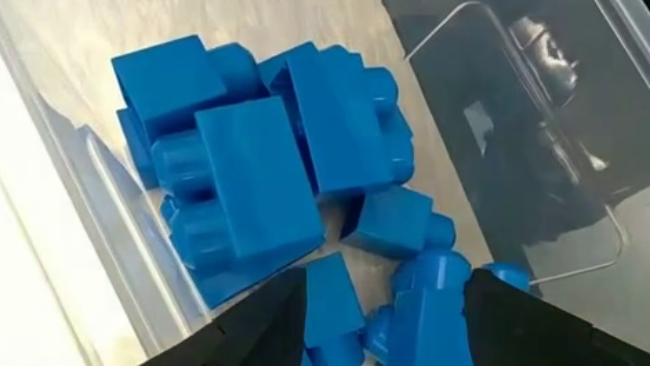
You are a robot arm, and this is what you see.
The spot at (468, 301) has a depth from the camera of 0.095 metres.
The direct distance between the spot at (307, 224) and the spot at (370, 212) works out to 0.055 metres.
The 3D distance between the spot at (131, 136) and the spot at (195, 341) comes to 0.158 metres.
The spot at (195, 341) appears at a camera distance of 0.068 metres.
